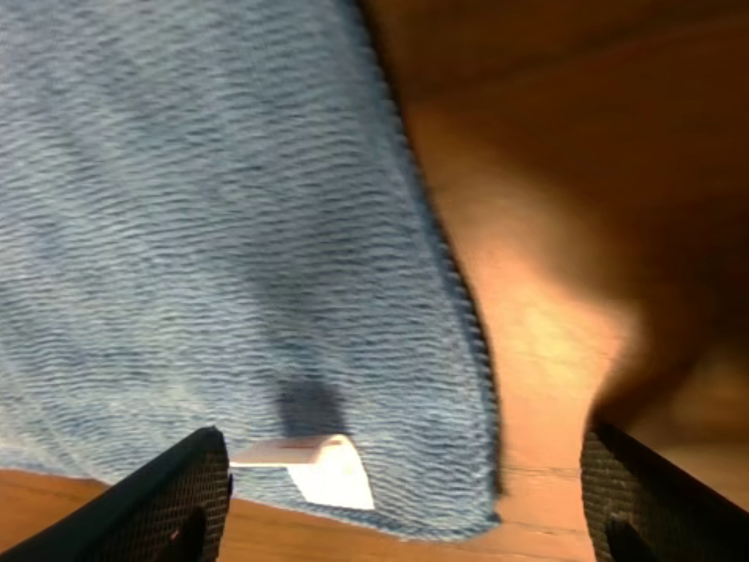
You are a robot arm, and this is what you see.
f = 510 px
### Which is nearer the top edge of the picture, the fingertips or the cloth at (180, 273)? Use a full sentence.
The cloth at (180, 273) is closer to the top edge than the fingertips.

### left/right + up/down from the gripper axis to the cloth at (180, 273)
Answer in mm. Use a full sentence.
To line the gripper up with the cloth at (180, 273) in its own frame, it should move 48 mm to the left and 26 mm up.

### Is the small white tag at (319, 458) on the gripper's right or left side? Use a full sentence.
For alignment with the small white tag at (319, 458), the direction of travel is left.

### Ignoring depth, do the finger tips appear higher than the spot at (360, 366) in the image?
No.

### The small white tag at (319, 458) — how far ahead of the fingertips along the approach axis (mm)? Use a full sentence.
Looking down the gripper's axis, the fingertips are behind the small white tag at (319, 458) by 16 mm.

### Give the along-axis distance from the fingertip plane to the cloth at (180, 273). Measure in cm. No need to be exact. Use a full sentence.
Moving straight along its axis, the tool tip reaches the level of the cloth at (180, 273) after 3 cm.

